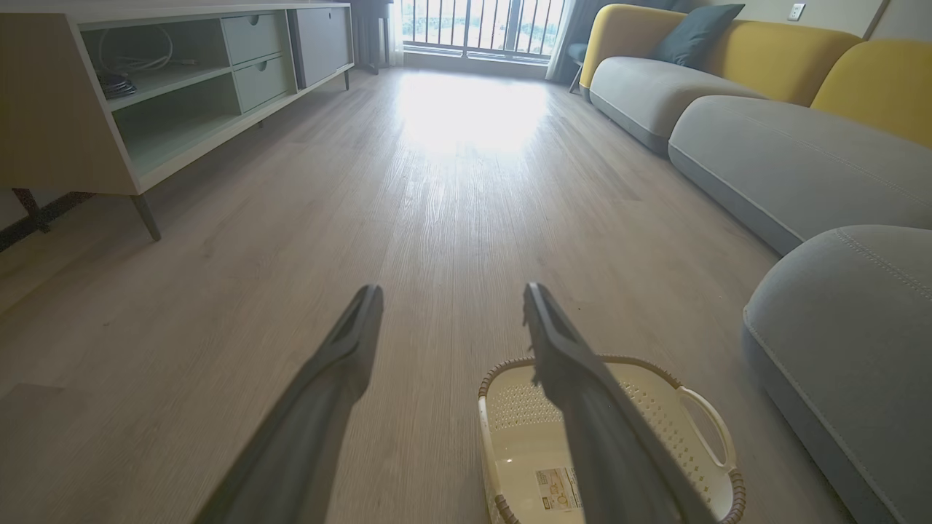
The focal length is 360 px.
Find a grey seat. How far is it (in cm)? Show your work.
Location: (839, 306)
Edges: (837, 229), (837, 492)
Size in pixels = 492 - 229 = 263 px
Actual size ≈ 39.5 cm
Distance from the camera = focal length × actual size / size in pixels = 360 × 39.5 / 263 = 54.1 cm
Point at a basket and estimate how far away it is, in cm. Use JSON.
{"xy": [528, 471], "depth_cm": 52.1}
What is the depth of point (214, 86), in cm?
113.5
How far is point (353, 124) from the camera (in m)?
1.795
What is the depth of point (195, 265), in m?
0.851
